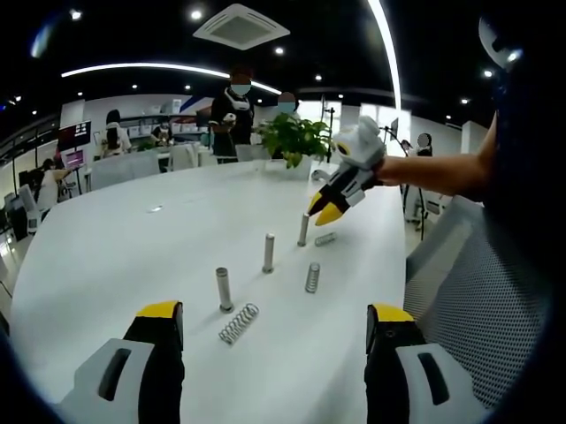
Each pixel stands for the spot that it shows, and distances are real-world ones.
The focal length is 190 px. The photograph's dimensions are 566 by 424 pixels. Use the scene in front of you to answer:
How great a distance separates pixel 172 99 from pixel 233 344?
5111mm

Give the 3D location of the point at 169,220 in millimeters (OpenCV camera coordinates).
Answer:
(-263, 4, 383)

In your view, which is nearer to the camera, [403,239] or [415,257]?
[415,257]

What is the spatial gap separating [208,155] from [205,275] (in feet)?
10.042

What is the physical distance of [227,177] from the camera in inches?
32.83

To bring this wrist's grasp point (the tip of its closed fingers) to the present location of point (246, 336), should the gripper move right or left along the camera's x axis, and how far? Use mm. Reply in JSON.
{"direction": "left", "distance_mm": 40}

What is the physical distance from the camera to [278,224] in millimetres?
414

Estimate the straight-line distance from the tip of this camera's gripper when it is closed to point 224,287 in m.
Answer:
0.083

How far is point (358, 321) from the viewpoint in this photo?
184mm

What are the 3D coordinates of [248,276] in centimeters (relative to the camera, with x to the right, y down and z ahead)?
(-4.7, 8.1, 24.9)

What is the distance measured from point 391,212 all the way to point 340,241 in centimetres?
34.8

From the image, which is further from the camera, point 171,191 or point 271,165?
point 271,165

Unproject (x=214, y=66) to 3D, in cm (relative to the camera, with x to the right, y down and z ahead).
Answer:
(-150.4, -339.4, 294.8)

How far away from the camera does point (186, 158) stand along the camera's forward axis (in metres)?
2.430

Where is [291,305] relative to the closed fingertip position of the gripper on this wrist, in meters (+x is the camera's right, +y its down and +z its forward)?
(0.008, 0.046, 0.093)

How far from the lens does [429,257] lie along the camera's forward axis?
0.853ft

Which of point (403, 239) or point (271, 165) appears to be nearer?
point (403, 239)

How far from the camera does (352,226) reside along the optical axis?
43.8 centimetres

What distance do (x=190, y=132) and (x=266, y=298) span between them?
4901 millimetres

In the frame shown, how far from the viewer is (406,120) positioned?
11.513 ft

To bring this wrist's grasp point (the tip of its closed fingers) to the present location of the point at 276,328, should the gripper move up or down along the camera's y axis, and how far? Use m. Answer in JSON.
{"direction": "down", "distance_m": 0.058}

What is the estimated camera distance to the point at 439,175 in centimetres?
24.6

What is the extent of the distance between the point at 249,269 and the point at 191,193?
0.433 metres

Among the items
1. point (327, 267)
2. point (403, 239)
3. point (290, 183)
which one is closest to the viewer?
point (327, 267)

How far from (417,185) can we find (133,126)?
4.745 meters

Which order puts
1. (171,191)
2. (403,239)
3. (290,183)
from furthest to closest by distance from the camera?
(290,183)
(171,191)
(403,239)

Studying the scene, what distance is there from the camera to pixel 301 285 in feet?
0.793
